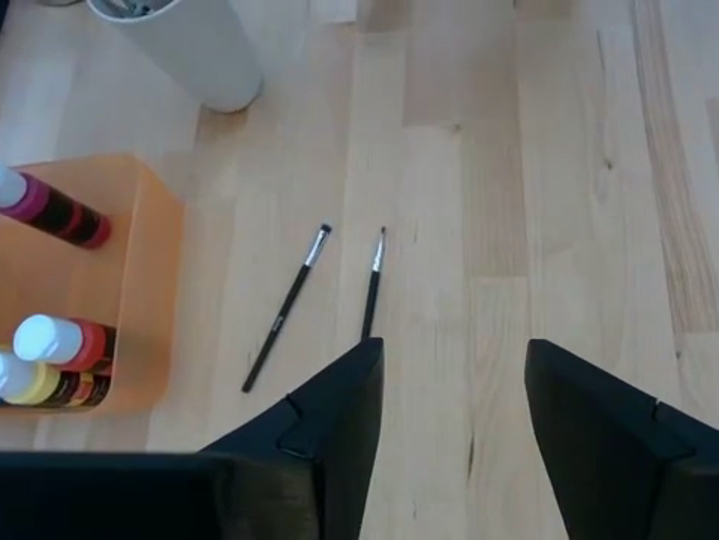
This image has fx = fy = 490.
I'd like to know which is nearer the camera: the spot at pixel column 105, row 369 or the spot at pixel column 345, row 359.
The spot at pixel column 345, row 359
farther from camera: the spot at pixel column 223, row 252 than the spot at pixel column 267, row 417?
Yes
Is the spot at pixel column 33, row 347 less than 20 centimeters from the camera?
No
